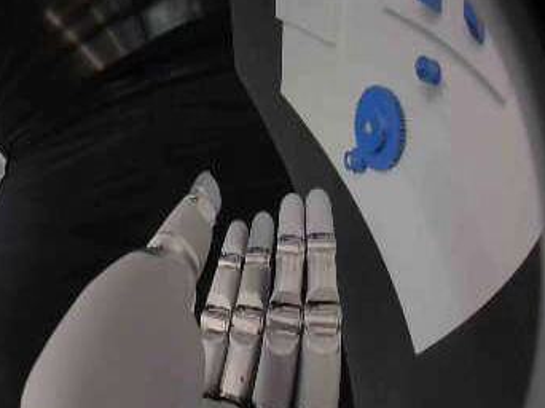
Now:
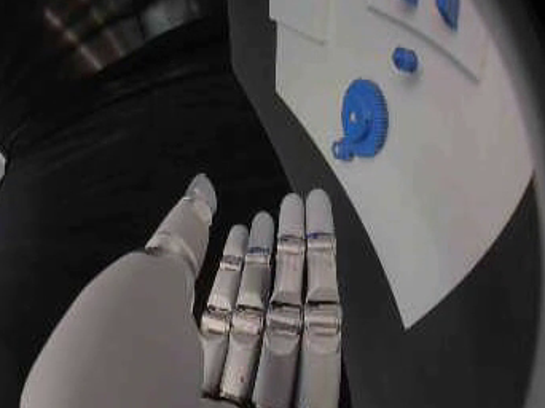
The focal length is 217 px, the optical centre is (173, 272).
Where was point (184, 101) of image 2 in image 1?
[185, 100]
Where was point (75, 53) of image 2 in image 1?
[76, 53]
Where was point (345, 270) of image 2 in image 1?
[352, 282]
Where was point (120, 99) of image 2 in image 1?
[121, 99]
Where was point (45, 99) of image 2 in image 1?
[45, 99]
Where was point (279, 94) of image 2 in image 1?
[285, 96]
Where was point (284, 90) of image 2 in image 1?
[289, 90]
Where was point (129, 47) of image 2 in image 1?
[131, 46]
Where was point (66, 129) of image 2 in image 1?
[66, 129]
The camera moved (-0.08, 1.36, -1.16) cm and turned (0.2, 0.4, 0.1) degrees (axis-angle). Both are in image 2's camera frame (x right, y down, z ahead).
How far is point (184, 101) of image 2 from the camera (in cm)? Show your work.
Match in image 1: (185, 100)
Lens distortion: too large to triangulate
Depth by eye ≈ 114.2 cm
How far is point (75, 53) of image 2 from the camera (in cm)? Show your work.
Match in image 1: (76, 53)
Lens distortion: too large to triangulate
Depth by eye ≈ 114.0 cm
